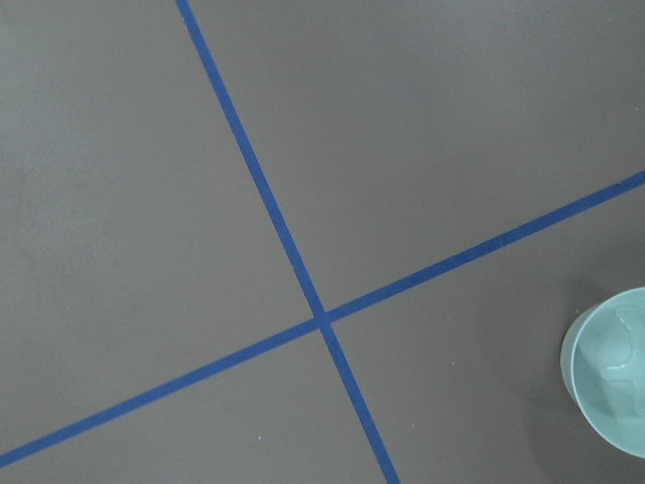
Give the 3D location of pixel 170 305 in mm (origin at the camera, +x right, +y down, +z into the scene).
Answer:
(-130, 52, 401)

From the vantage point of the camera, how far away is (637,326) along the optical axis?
0.38 m

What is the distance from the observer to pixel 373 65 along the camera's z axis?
1.326ft

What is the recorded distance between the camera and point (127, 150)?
411 millimetres

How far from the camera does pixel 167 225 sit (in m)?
0.41

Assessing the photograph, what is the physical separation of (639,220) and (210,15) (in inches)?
15.99

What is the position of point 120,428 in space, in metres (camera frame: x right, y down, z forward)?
(-0.172, 0.157, 0.398)

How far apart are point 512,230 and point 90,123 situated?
377mm

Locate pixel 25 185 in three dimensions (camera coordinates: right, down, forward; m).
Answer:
(-0.264, -0.052, 0.414)

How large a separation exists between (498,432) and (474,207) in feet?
0.61

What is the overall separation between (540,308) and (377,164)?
18.0 centimetres

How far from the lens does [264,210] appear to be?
1.318ft

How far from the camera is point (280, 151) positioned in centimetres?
40.4

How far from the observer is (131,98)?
1.358 feet

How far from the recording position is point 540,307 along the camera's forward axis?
385 mm

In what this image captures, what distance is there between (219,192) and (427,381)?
23.8 cm

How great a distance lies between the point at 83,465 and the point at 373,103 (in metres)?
0.40

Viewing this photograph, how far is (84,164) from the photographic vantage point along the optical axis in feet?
1.35

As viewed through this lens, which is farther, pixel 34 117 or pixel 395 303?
pixel 34 117
